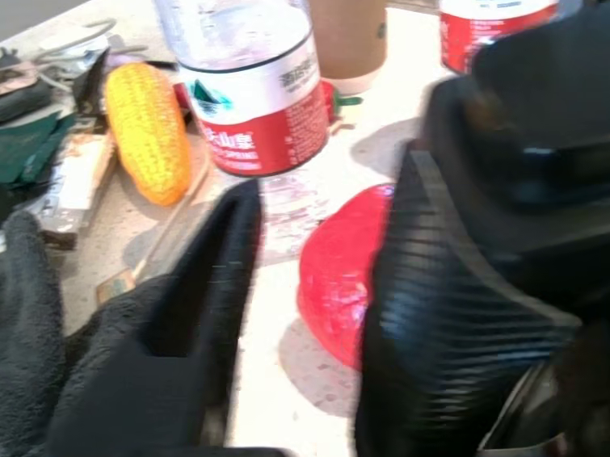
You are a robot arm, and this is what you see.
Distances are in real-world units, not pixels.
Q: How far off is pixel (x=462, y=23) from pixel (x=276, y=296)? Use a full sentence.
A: The distance separating pixel (x=276, y=296) and pixel (x=462, y=23) is roughly 17.3 centimeters.
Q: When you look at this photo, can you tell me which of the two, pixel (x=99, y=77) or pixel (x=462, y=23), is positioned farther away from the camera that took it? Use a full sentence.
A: Of the two, pixel (x=99, y=77) and pixel (x=462, y=23), the farther is pixel (x=99, y=77).
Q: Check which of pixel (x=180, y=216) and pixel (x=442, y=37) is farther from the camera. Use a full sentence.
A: Of pixel (x=180, y=216) and pixel (x=442, y=37), the one with the larger depth is pixel (x=180, y=216).
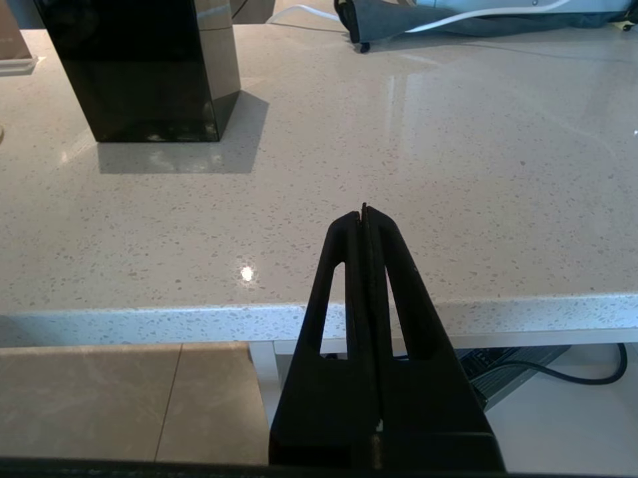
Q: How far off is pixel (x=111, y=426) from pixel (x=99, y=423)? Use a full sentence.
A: The distance separating pixel (x=99, y=423) and pixel (x=111, y=426) is roughly 3.1 centimeters.
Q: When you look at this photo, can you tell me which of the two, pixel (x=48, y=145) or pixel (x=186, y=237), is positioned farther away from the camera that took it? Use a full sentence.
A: Of the two, pixel (x=48, y=145) and pixel (x=186, y=237), the farther is pixel (x=48, y=145).
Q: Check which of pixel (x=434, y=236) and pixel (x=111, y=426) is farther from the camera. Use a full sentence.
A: Of pixel (x=434, y=236) and pixel (x=111, y=426), the one with the larger depth is pixel (x=111, y=426).
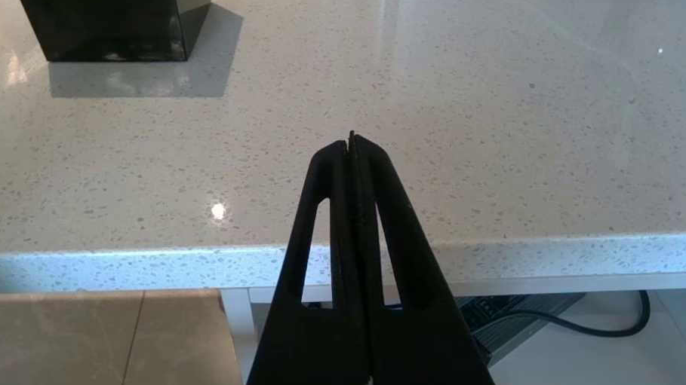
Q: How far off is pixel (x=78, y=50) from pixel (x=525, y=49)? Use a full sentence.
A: The distance separating pixel (x=525, y=49) and pixel (x=78, y=50) is roughly 37.2 centimeters.
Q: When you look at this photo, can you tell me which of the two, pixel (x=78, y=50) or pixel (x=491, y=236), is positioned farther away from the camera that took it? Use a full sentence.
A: Of the two, pixel (x=78, y=50) and pixel (x=491, y=236), the farther is pixel (x=78, y=50).
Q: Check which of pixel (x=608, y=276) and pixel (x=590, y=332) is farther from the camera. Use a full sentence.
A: Of pixel (x=608, y=276) and pixel (x=590, y=332), the one with the larger depth is pixel (x=590, y=332).
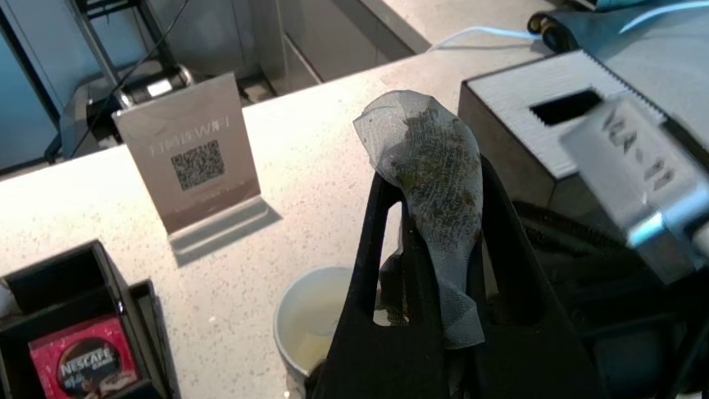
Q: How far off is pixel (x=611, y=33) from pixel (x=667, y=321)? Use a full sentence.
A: The distance separating pixel (x=667, y=321) and pixel (x=611, y=33) is roughly 62.1 centimeters.
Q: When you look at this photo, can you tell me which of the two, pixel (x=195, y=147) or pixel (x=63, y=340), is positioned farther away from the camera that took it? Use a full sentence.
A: Of the two, pixel (x=195, y=147) and pixel (x=63, y=340), the farther is pixel (x=195, y=147).
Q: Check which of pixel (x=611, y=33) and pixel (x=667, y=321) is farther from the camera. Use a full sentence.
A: Of pixel (x=611, y=33) and pixel (x=667, y=321), the one with the larger depth is pixel (x=611, y=33).
